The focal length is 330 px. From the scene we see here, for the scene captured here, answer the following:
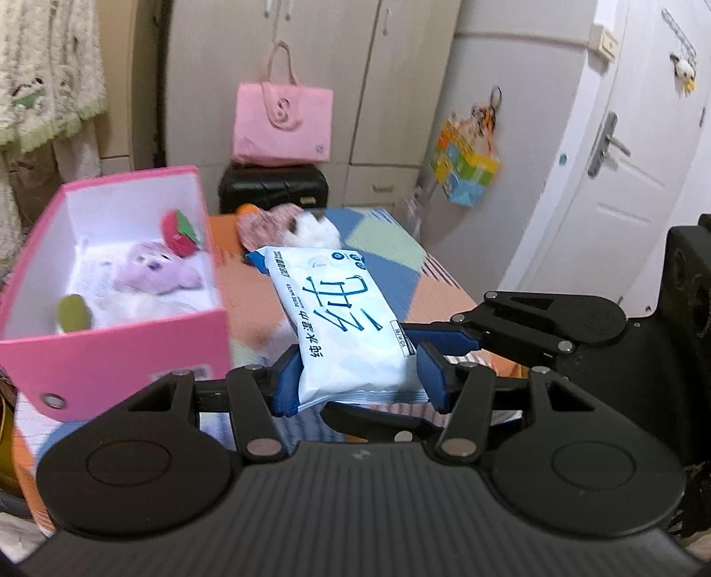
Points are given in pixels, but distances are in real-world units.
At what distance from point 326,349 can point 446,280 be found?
358mm

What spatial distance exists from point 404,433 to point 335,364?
0.138 ft

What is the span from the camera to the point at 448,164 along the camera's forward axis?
1041 mm

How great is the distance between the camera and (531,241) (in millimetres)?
908

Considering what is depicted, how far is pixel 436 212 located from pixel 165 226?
1126 millimetres

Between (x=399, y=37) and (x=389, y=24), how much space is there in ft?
0.208

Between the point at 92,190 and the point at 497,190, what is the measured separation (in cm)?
103.5

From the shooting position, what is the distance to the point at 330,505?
0.142 feet

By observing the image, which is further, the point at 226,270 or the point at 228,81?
the point at 228,81

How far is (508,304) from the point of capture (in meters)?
0.180

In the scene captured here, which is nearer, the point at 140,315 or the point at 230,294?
the point at 140,315

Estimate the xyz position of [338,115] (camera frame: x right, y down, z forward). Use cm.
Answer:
(-7.4, -57.4, 109.8)

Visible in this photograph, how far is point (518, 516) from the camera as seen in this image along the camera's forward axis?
0.129ft

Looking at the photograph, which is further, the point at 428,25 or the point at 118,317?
the point at 428,25

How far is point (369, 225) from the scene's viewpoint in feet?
1.855

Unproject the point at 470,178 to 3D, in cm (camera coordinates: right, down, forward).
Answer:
(34.8, -30.1, 96.7)

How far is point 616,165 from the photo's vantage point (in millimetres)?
787

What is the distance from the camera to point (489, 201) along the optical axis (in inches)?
39.96

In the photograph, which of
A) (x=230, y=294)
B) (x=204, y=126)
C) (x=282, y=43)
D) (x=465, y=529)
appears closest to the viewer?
(x=465, y=529)

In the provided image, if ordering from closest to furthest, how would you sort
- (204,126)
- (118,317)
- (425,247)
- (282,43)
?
(118,317) < (282,43) < (204,126) < (425,247)

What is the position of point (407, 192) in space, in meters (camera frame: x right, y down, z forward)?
(0.215, -0.365, 1.434)

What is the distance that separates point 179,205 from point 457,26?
4.273 ft

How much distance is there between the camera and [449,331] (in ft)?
0.582
